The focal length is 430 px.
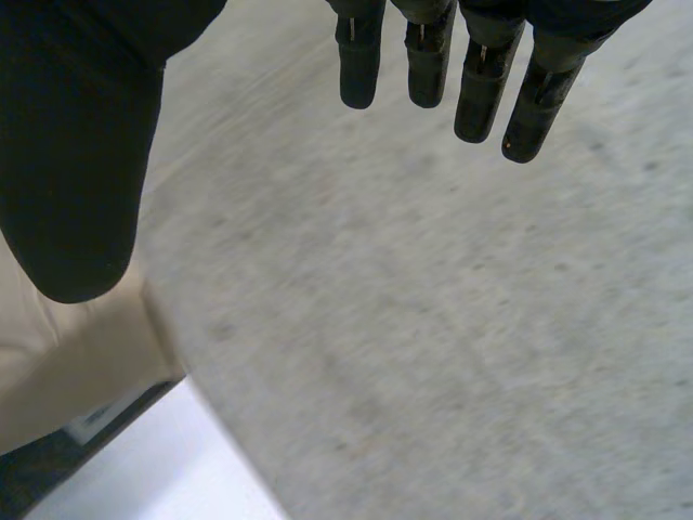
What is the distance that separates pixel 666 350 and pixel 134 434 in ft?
1.892

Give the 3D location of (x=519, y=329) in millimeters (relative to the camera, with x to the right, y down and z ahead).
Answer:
(206, 86, 496)

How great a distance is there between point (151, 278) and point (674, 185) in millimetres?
641

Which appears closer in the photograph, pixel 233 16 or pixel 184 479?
pixel 184 479

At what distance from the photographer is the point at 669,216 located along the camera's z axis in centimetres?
48.3

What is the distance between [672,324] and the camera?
47.9 cm

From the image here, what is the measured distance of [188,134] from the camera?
0.553 m

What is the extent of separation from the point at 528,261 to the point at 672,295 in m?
0.163

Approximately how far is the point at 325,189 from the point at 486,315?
0.246 m

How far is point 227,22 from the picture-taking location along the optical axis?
0.552m

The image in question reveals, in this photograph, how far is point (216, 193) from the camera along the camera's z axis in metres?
0.545

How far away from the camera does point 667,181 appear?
0.485 metres

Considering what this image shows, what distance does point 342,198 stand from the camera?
1.725ft

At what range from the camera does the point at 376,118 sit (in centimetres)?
52.5

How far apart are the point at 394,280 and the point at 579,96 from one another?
30.7cm

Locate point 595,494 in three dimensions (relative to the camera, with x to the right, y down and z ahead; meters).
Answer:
(0.287, 0.270, 0.480)

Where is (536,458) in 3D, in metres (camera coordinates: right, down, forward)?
(0.224, 0.234, 0.488)

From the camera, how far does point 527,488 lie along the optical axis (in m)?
0.488

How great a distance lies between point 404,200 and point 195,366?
13.15 inches
